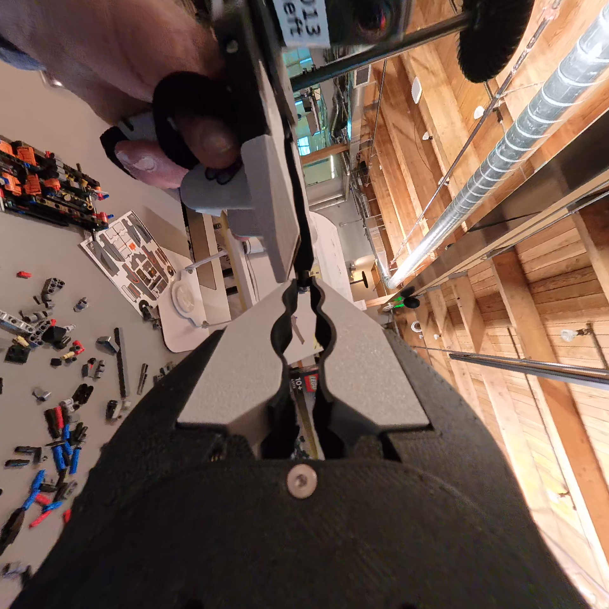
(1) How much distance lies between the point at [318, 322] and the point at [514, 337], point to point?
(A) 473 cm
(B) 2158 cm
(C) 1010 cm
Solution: A
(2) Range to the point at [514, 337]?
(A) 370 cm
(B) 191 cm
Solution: A
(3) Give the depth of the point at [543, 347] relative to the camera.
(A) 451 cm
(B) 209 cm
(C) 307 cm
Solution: C
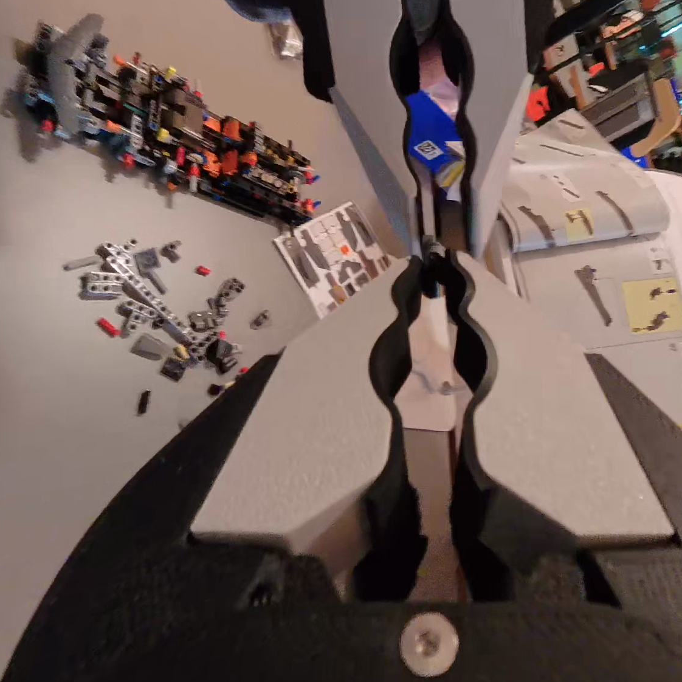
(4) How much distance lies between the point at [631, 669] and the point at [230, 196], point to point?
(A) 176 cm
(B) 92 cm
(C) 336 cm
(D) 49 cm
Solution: D
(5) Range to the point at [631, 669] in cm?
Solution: 5 cm
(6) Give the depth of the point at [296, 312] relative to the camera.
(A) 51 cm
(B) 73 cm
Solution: A
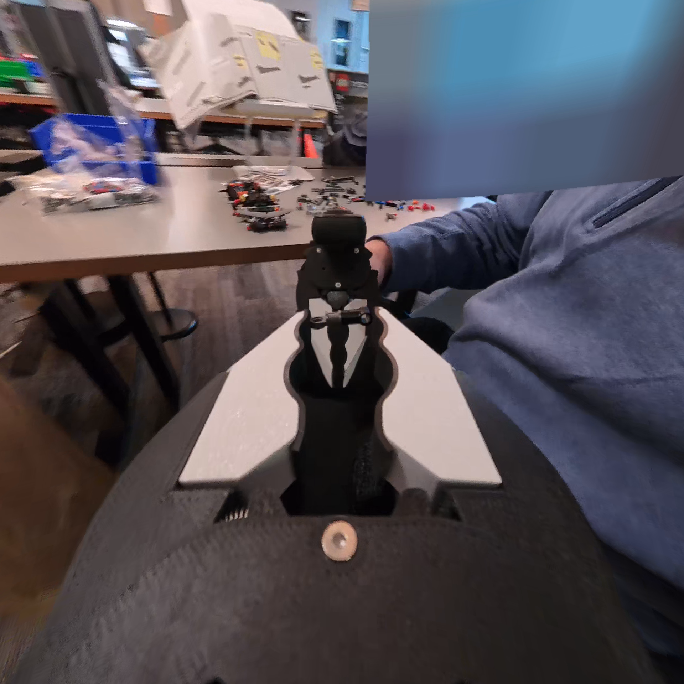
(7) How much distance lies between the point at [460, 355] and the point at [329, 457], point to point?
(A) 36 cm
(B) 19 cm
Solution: B
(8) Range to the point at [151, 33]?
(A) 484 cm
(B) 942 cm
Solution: A
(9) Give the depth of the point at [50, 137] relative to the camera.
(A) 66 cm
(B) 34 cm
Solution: A
